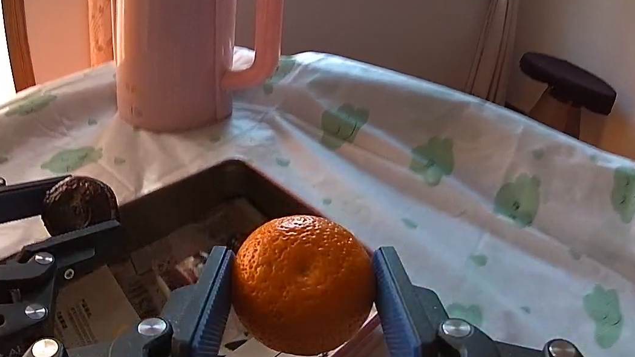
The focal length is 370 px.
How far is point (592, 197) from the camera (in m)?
0.265
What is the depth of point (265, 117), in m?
0.395
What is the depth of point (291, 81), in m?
0.410
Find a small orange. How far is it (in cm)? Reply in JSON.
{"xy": [304, 287], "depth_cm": 9.8}
